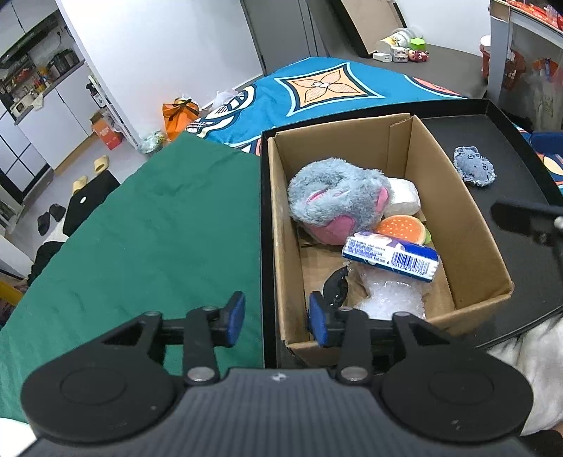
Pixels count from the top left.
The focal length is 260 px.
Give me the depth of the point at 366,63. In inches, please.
Somewhere near 23.1 in.

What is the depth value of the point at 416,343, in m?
I'd estimate 0.067 m.

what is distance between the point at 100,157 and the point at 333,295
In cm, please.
Close to 208.7 cm.

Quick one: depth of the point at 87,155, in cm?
172.6 cm or so.

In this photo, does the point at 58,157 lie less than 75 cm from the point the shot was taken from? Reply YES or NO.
NO

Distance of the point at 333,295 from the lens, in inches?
Maybe 7.2 in.

